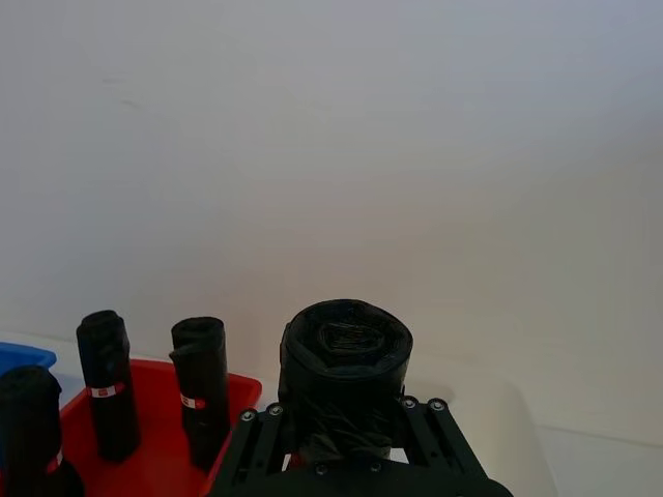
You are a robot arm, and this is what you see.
what depth is the spot at pixel (44,211) at
A rough figure will do.
Answer:
approximately 21 in
Can you tell how far the spot at pixel (75,85) is from the camera? A rough figure will do.
Answer:
approximately 19 in
How far from the camera would you say the spot at pixel (218,142) is? A rough figure will do.
Answer:
approximately 18 in
Please estimate how far the spot at pixel (44,211) lies from the spot at pixel (218,142). A rough figure will do.
Answer:
approximately 11 in
How much farther from the viewer is the spot at pixel (44,340) than the spot at pixel (465,157)? A rough figure will do.
Answer:
approximately 7 in
Need depth of the spot at pixel (377,328) from the camera. A rough figure will do.
Answer:
approximately 5 in
